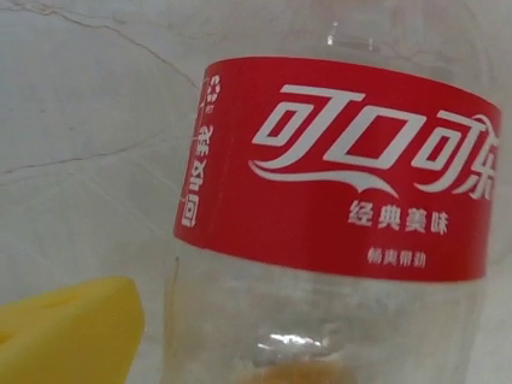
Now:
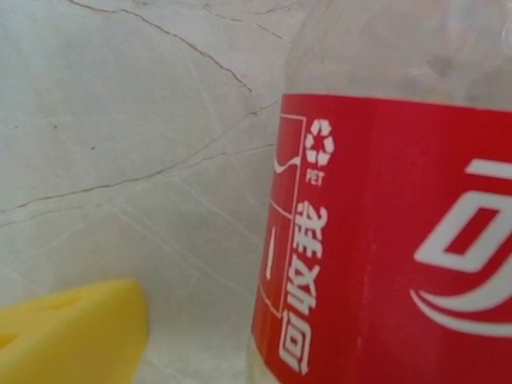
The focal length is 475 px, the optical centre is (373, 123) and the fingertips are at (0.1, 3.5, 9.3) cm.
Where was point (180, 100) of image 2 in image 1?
[144, 95]
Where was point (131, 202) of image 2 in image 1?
[98, 172]
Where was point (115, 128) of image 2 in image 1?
[90, 114]
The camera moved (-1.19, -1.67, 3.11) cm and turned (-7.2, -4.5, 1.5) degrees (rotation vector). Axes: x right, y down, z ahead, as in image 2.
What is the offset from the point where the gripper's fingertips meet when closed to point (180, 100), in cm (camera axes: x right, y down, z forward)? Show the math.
Match in image 1: (144, 95)
Lens distortion: small
Corrected for the turn = (144, 95) rotated by (7.2, 4.5, -1.5) degrees = (184, 42)
Shift in y = 42 - 100 = -58 px
Pixels from centre = 42 - 123 = -81 px
Depth = (focal length * move down - pixels from centre * move ahead) / shift = (475 * (-1.67) - (-81) * 3.11) / (-58) = (-793.25 - (-251.91)) / (-58) = -541.34 / (-58) = 9.3 cm
Right of the camera = (x - centre x) * depth / focal length = (180 - 373) * 9.3 / 475 = -3.8 cm
Down from the camera = (y - centre y) * depth / focal length = (100 - 123) * 9.3 / 475 = -0.5 cm
Offset = (right, down, depth) - fingertips = (-3.8, -0.5, 9.3) - (0.1, 3.5, 9.3) = (-3.9, -4.0, 0.0) cm
Would the fingertips close on that exact spot? no
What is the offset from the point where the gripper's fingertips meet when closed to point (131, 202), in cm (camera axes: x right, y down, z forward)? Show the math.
Match in image 1: (98, 172)
Lens distortion: small
Corrected for the turn = (98, 172) rotated by (7.2, 4.5, -1.5) degrees = (148, 118)
Shift in y = 118 - 202 = -84 px
Pixels from centre = 118 - 123 = -5 px
Depth = (focal length * move down - pixels from centre * move ahead) / shift = (475 * (-1.67) - (-5) * 3.11) / (-84) = (-793.25 - (-15.55)) / (-84) = -777.7 / (-84) = 9.3 cm
Right of the camera = (x - centre x) * depth / focal length = (131 - 373) * 9.3 / 475 = -4.7 cm
Down from the camera = (y - centre y) * depth / focal length = (202 - 123) * 9.3 / 475 = 1.5 cm
Offset = (right, down, depth) - fingertips = (-4.7, 1.5, 9.3) - (0.1, 3.5, 9.3) = (-4.8, -2.0, 0.0) cm
Would the fingertips close on that exact spot? maybe
